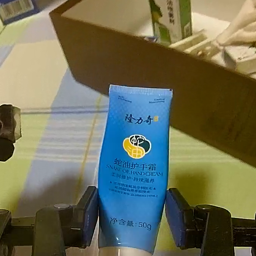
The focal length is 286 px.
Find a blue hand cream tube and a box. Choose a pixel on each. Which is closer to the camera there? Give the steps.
Blue hand cream tube: pixel (135, 156), depth ≈ 15.6 cm
Box: pixel (228, 106), depth ≈ 24.7 cm
Depths: 15.6 < 24.7
Closer: blue hand cream tube
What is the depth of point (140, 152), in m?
0.158
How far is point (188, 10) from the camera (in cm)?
37.3
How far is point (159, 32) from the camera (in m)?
0.415
